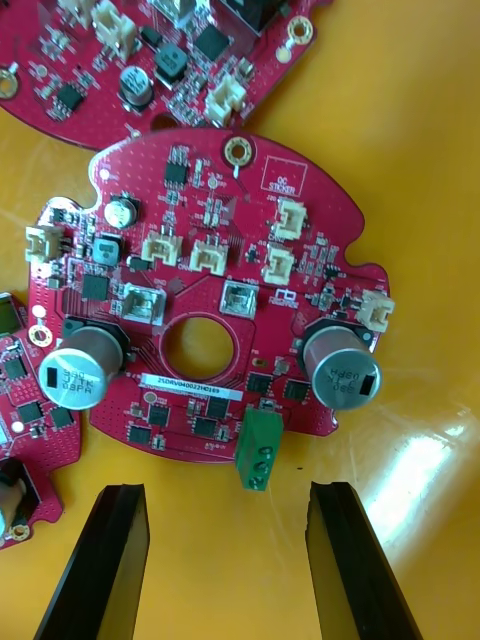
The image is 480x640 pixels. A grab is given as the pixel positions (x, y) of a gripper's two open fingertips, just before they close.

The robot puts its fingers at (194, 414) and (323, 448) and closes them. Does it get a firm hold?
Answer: Yes

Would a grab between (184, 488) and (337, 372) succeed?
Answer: No

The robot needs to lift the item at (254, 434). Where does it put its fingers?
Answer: [[202, 427], [309, 450]]

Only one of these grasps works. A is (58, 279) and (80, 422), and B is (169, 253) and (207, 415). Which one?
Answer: A

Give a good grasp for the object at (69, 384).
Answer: [[25, 311], [152, 396]]

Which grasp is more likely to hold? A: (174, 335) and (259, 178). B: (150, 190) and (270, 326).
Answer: A

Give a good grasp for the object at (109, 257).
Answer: [[184, 329], [243, 177]]

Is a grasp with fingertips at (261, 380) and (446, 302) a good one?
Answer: Yes

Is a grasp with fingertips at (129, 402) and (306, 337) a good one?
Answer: No

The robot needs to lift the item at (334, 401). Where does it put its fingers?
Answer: [[270, 334], [404, 364]]

